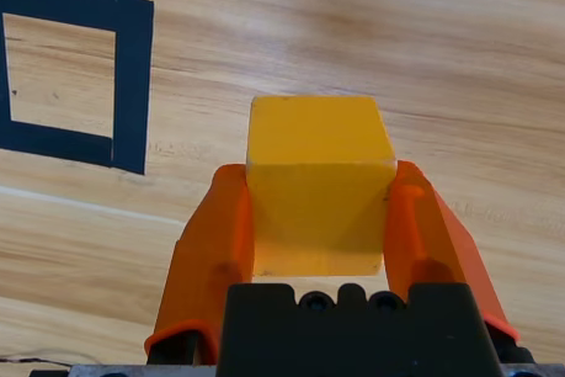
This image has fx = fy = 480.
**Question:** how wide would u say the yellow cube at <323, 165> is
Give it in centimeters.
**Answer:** 4

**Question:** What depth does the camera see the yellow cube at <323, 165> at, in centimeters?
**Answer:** 13

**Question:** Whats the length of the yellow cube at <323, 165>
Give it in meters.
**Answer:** 0.06

